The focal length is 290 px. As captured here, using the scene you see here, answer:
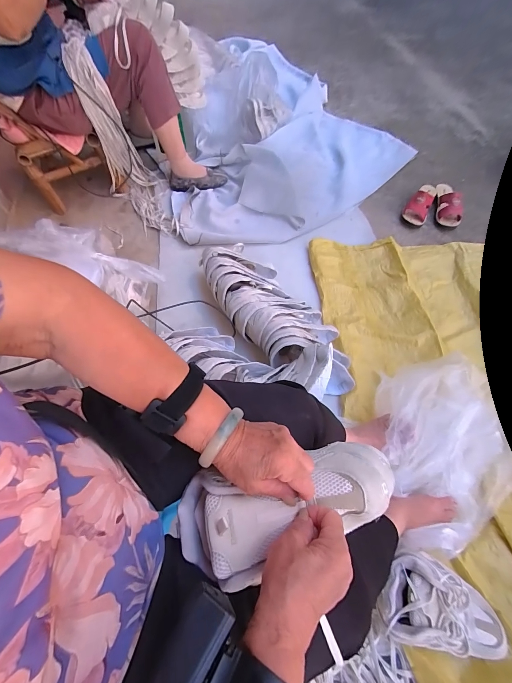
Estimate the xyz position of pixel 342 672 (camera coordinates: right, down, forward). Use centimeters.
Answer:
(15.7, 60.4, 52.9)

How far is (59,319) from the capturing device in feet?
0.738

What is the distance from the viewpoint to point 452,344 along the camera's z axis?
2.760 ft

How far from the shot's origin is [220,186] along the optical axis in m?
1.145

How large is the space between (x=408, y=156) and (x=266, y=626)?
1.609 metres

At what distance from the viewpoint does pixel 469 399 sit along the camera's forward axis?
0.661 meters

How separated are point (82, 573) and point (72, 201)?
1.317 m

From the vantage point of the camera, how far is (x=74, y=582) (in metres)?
0.214

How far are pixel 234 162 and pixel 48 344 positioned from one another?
1.215m

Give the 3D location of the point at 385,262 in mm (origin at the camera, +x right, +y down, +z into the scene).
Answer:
(426, -258, 953)

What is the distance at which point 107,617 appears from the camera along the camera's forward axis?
226mm

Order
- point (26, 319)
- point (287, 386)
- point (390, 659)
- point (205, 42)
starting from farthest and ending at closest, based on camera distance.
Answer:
1. point (205, 42)
2. point (390, 659)
3. point (287, 386)
4. point (26, 319)

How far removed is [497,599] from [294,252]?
3.222 ft

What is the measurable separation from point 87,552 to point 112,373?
14.0cm

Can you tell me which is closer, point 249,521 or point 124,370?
point 124,370

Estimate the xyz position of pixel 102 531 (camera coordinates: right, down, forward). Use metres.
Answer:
(-0.130, 0.161, 0.246)

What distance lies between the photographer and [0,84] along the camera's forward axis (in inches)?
32.42

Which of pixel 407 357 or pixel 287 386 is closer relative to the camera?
pixel 287 386

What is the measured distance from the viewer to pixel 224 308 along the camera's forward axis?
800 mm

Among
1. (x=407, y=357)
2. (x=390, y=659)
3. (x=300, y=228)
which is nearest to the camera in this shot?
(x=390, y=659)

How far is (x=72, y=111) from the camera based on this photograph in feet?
2.872

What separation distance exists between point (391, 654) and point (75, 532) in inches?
26.64

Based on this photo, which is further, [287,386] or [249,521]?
[287,386]
